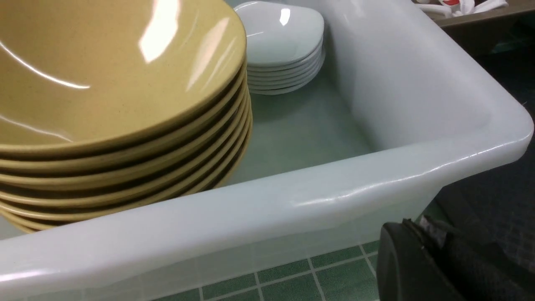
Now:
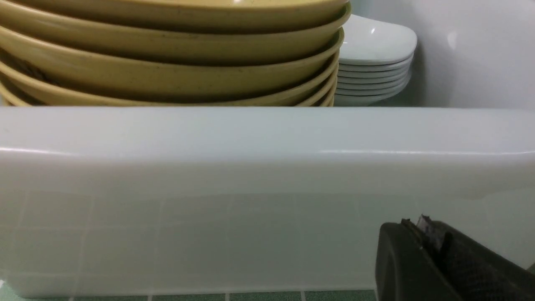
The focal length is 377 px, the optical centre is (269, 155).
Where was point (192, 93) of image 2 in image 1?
[133, 180]
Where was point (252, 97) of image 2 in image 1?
[179, 165]
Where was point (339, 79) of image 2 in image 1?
[261, 78]
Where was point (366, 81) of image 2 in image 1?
[284, 76]
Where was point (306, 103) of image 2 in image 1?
[223, 150]
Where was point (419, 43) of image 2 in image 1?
[327, 23]
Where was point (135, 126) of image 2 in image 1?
[101, 236]
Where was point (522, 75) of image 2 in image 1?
[396, 68]
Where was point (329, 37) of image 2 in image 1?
[228, 100]
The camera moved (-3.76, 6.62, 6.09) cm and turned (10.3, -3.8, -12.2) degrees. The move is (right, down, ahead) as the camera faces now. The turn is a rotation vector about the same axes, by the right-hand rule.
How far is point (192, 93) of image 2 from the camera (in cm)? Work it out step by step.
In image 1: (133, 180)
Lens distortion: small
Without the rotation = (133, 180) rotated by (-10.3, 3.8, 12.2) degrees = (149, 221)
Shift in y = 221 − 93 = 128 px
Pixels from centre = 221 − 155 = 66 px
Depth = (focal length × move down − pixels from centre × move ahead) / shift = (377 × 6.62 − 66 × 6.09) / 128 = (2495.74 − 401.94) / 128 = 2093.8 / 128 = 16.4 cm
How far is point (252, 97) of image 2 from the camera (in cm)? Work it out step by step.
In image 1: (179, 165)
Lens distortion: small
Without the rotation = (179, 165) rotated by (-10.3, 3.8, 12.2) degrees = (196, 216)
Shift in y = 216 − 97 = 119 px
Pixels from centre = 216 − 155 = 61 px
Depth = (focal length × move down − pixels from centre × move ahead) / shift = (377 × 6.62 − 61 × 6.09) / 119 = (2495.74 − 371.49) / 119 = 2124.25 / 119 = 17.9 cm
